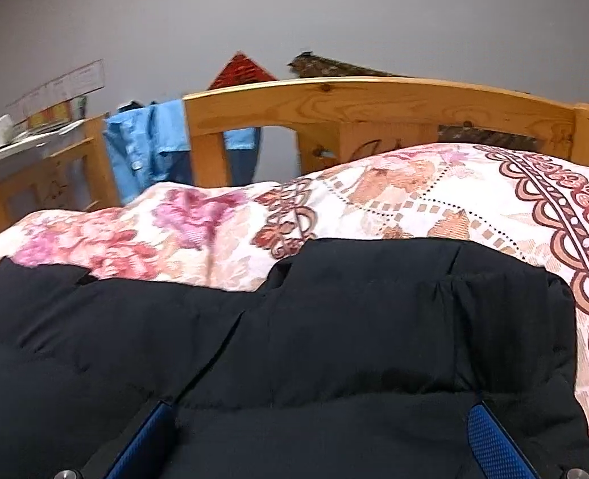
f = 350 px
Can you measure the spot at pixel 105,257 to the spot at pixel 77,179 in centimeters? 70.5cm
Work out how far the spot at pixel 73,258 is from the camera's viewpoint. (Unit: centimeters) 31.8cm
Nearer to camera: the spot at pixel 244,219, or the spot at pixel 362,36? the spot at pixel 244,219
